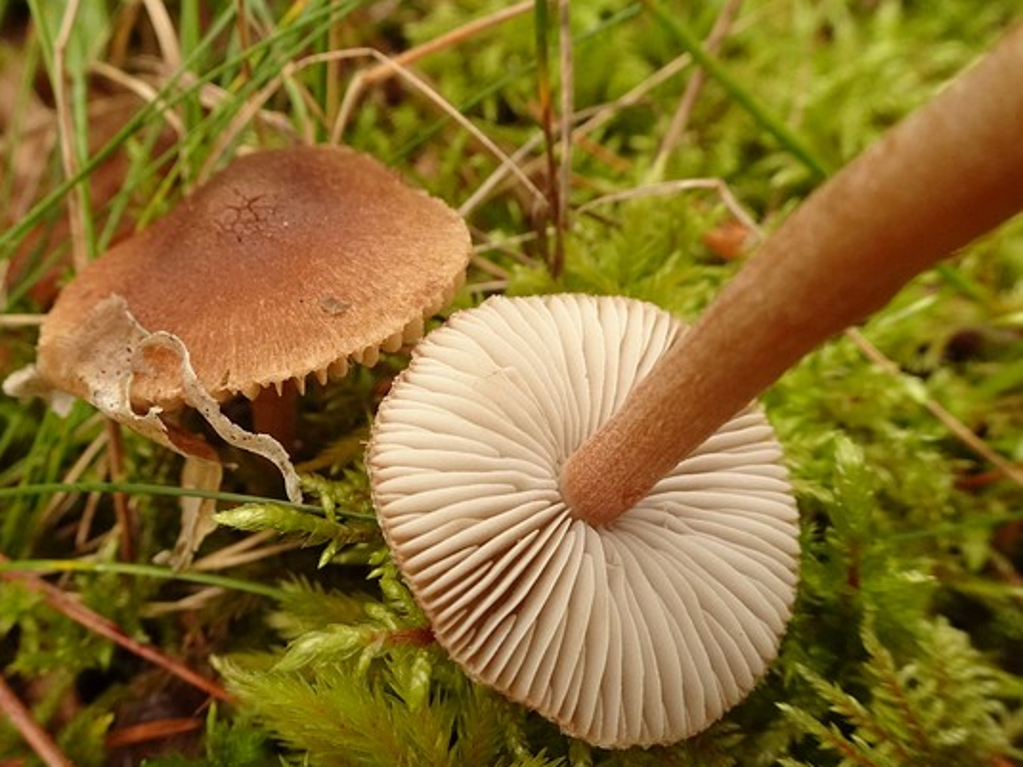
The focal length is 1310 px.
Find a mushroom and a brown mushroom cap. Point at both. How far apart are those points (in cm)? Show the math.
Mushroom: at (253, 297), depth ≈ 9.0 cm
Brown mushroom cap: at (559, 570), depth ≈ 8.3 cm
Offset across the image ≈ 2.7 cm
Depth offset = 9.0 − 8.3 = 0.7 cm
Distance = √(offset across the image² + depth offset²) = √(2.7² + 0.7²) = 2.8 cm
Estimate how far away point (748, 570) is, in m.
0.086
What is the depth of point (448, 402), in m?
0.083
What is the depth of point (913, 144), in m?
0.063
